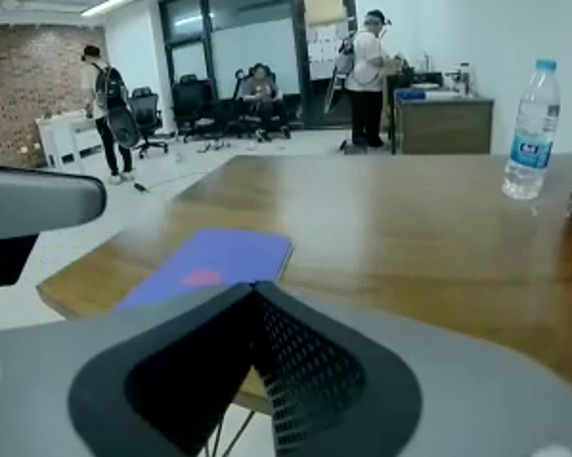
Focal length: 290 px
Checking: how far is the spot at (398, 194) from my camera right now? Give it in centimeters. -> 48.7 centimeters
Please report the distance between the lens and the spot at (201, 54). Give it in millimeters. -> 3945 millimeters
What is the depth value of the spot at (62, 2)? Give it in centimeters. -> 284.6 centimeters
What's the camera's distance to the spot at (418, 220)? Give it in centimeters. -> 41.1 centimeters
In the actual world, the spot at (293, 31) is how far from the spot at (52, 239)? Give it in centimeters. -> 383.7 centimeters
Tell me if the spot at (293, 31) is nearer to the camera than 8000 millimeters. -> Yes
